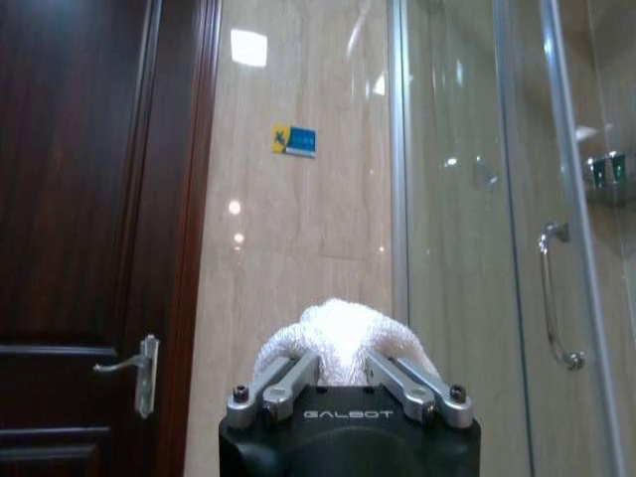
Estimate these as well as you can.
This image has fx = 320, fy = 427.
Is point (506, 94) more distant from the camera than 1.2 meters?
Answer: No
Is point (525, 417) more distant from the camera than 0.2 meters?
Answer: Yes
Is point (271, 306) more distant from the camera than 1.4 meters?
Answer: No
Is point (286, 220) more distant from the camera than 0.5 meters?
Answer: Yes
